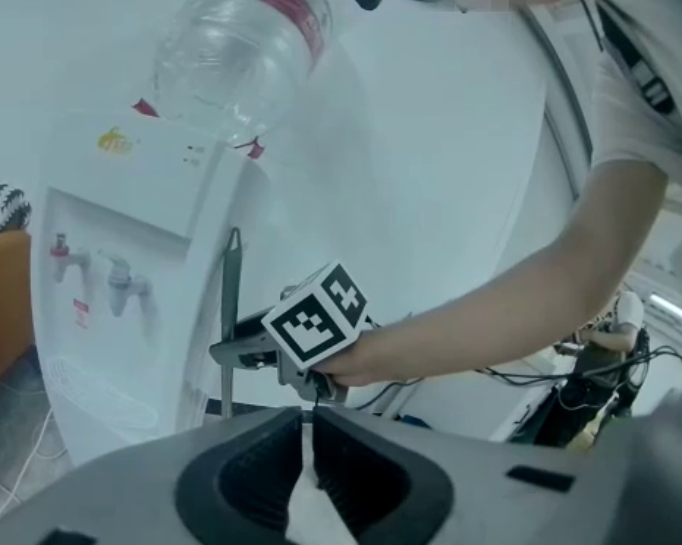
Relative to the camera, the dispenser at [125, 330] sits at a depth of 20.9 cm.
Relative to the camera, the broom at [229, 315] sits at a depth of 25.3 cm.
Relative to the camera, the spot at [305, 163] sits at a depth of 59.4 cm.
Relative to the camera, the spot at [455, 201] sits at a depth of 85.2 cm.
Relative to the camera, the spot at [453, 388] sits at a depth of 102.4 cm.
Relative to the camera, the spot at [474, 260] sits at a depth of 100.4 cm.
